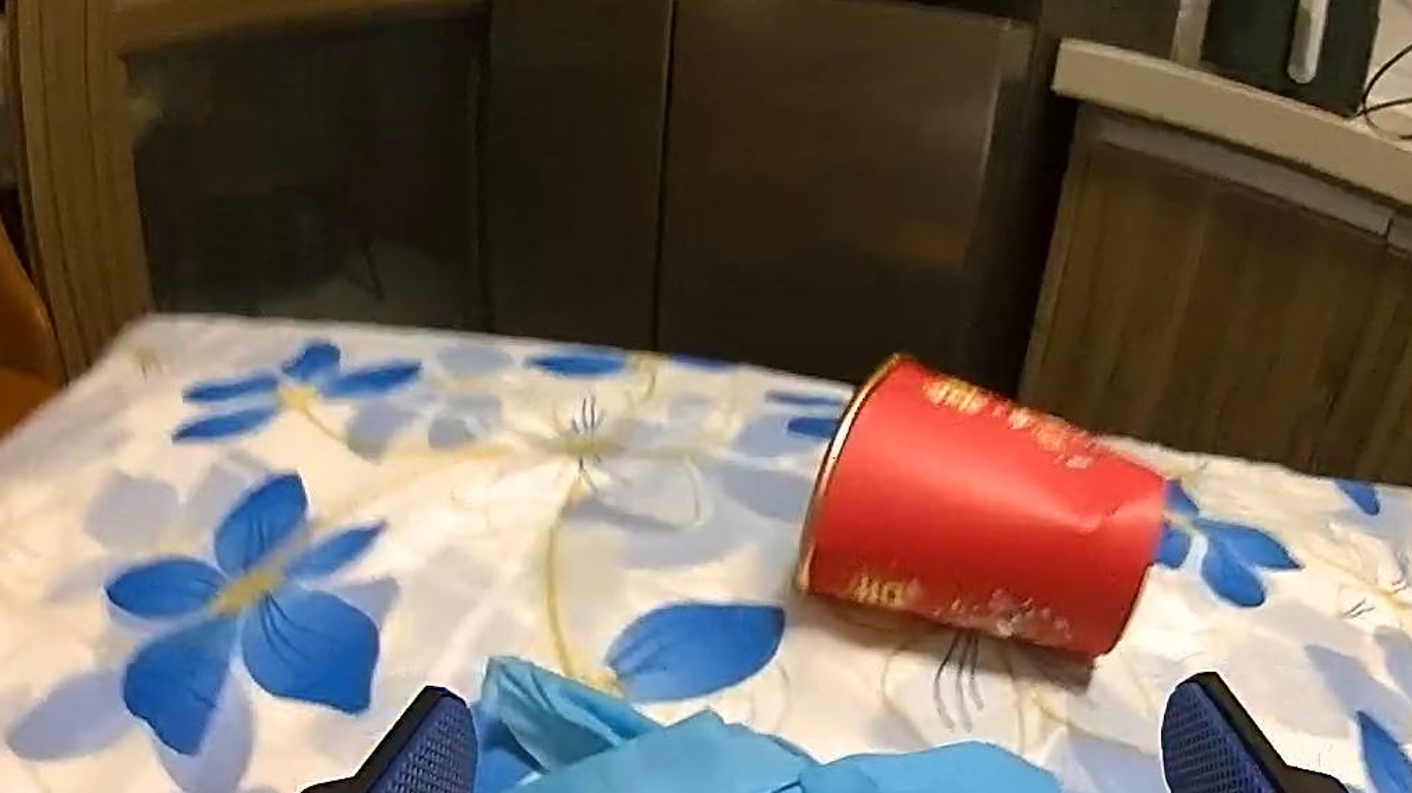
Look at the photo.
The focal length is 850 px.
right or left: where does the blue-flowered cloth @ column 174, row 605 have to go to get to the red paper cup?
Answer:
right
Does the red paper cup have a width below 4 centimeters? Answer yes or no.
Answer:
no
